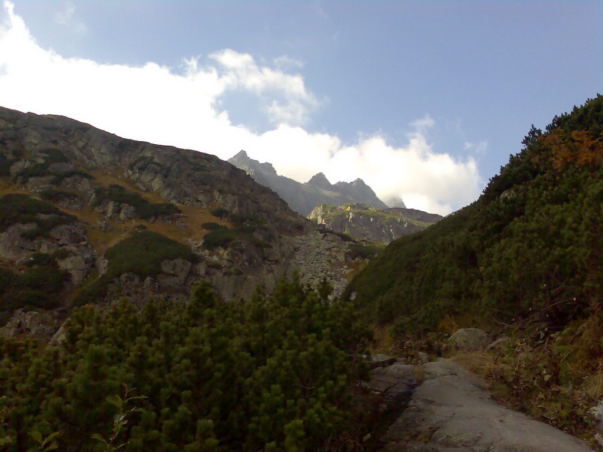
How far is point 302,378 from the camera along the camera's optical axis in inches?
169

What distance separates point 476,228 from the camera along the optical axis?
12.2 m

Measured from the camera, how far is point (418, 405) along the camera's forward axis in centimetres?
589

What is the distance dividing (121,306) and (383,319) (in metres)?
11.6

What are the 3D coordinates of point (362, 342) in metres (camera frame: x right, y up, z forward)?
(0.96, -1.85, 5.59)

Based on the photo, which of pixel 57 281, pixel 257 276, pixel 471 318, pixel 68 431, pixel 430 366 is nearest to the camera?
pixel 68 431

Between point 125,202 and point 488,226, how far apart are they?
41.0m

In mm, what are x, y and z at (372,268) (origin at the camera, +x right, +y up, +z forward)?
(4391, -2606, 21859)

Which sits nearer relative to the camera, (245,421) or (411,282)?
(245,421)

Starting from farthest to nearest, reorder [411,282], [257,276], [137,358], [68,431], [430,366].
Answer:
[257,276] → [411,282] → [430,366] → [137,358] → [68,431]

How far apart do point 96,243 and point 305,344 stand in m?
35.2

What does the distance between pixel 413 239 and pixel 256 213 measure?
1206 inches

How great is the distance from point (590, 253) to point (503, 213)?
5.15 m

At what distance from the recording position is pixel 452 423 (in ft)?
16.3

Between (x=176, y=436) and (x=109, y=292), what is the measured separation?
85.6 ft

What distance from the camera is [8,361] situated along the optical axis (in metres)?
4.53

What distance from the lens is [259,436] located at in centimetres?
361

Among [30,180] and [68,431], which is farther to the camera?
[30,180]

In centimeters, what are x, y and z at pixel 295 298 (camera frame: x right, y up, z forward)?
(-10, -112, 545)

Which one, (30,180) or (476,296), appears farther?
(30,180)

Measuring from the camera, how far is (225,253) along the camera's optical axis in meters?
36.2

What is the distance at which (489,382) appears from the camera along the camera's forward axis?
268 inches

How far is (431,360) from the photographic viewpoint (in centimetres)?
913
